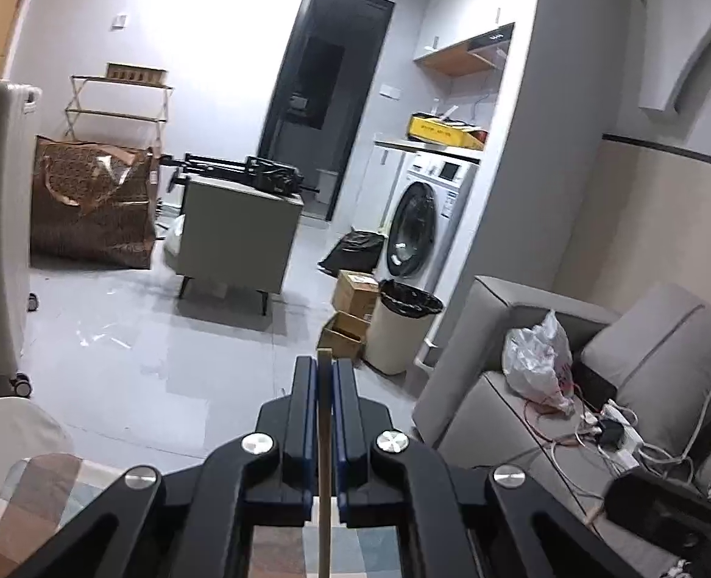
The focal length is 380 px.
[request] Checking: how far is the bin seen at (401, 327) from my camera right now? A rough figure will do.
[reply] 128 cm from the camera.
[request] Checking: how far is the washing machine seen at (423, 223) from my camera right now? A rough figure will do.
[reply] 168 cm from the camera.
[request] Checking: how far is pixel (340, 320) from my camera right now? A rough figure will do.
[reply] 151 cm from the camera.
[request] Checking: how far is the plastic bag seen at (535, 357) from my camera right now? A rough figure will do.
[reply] 75 cm from the camera.
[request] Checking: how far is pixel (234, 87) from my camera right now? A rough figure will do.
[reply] 205 cm from the camera.
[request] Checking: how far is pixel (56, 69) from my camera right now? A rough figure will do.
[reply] 159 cm from the camera.
